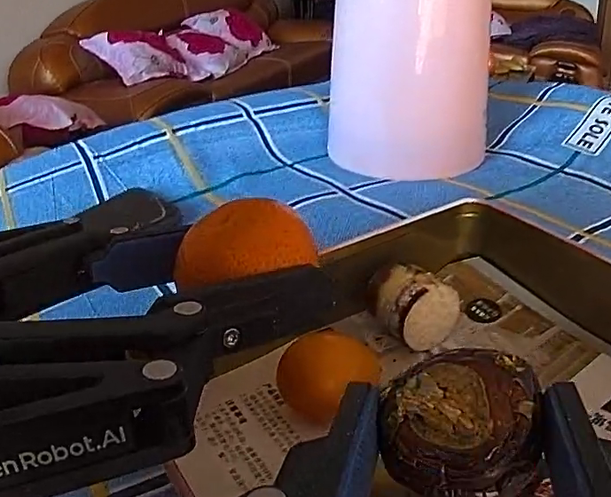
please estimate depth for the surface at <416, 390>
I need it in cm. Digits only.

11.0

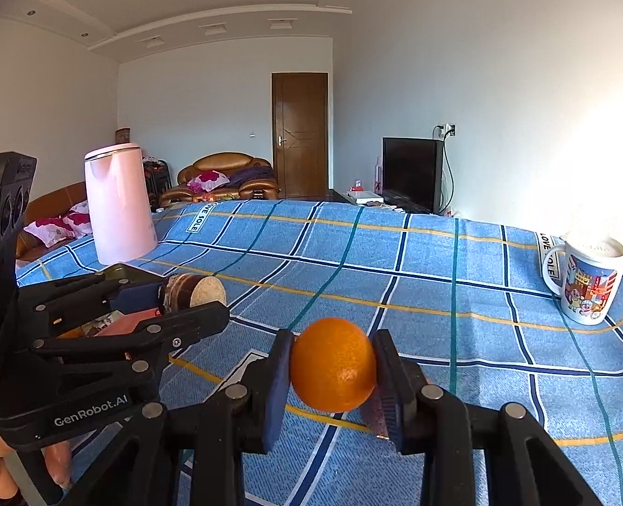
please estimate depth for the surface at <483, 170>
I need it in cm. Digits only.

125.6

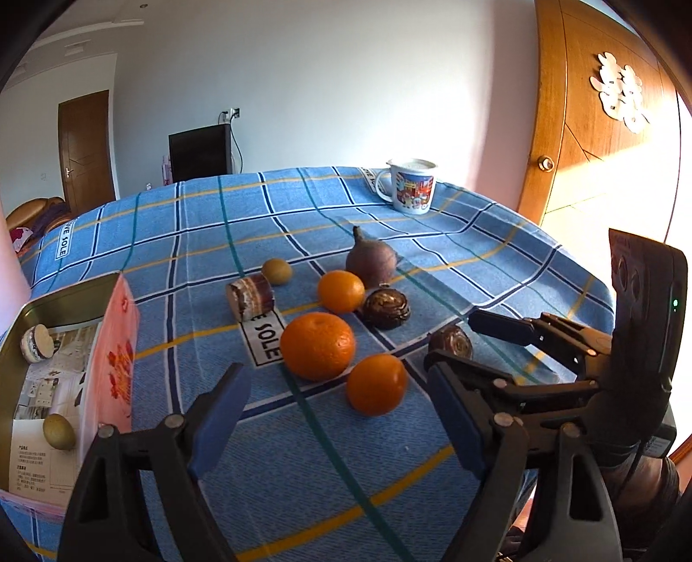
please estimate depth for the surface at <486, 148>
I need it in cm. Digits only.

86.4

